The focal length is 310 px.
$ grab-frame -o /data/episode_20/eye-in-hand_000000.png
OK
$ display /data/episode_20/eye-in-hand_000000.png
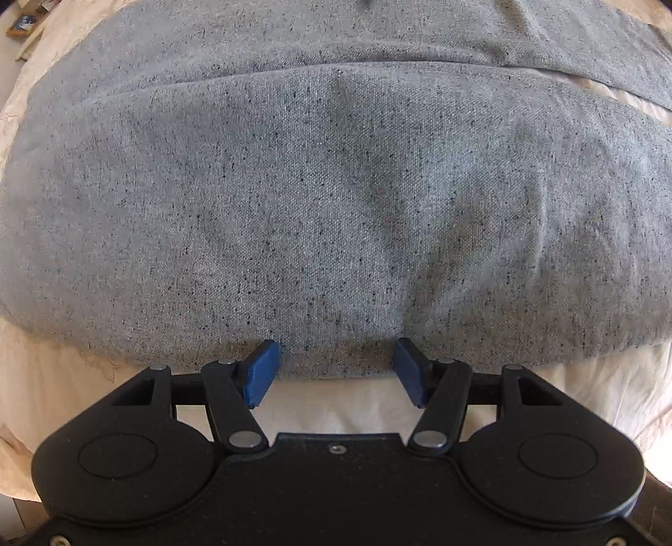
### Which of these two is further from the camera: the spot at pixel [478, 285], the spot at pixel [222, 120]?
The spot at pixel [222, 120].

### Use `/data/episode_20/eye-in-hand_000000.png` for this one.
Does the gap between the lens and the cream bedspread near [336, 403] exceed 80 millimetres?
Yes.

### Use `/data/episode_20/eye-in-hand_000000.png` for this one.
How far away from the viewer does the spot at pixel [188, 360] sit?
135 millimetres.

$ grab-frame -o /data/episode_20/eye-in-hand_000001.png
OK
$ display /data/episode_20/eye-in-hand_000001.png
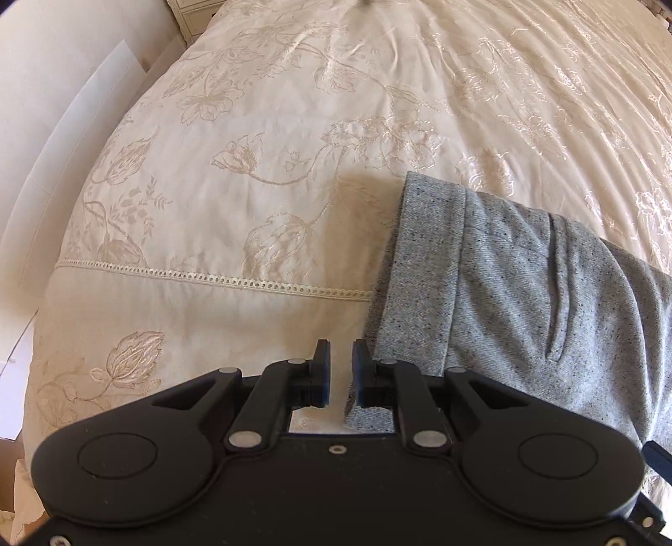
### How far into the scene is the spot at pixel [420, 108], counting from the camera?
233 millimetres.

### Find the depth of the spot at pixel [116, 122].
814 millimetres.

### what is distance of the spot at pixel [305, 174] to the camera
214 millimetres.

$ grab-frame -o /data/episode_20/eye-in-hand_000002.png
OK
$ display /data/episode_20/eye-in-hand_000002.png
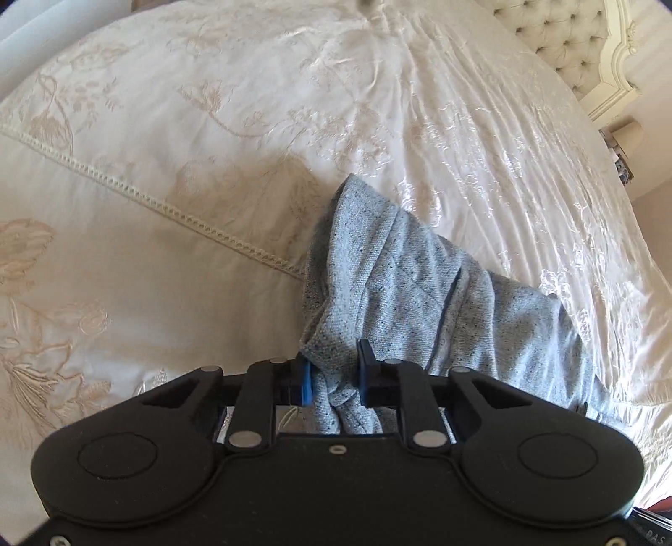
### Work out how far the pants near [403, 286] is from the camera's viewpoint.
185 millimetres.

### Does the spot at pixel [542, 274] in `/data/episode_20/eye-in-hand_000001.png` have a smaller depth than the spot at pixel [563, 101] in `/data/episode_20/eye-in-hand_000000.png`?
No.

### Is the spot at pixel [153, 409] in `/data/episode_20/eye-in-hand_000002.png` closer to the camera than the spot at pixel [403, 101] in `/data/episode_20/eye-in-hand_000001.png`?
Yes.

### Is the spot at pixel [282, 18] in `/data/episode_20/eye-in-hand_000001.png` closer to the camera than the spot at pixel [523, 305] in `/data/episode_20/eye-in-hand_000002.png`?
No.

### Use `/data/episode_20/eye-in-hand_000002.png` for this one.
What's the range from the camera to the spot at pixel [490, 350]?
195 millimetres.

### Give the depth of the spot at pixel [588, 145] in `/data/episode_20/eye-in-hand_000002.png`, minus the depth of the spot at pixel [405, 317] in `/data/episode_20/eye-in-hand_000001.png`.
781 millimetres.

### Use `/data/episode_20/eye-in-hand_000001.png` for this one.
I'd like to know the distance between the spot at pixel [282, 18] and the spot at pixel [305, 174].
285 millimetres.

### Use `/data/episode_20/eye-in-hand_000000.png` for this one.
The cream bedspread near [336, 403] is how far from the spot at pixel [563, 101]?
195 millimetres.

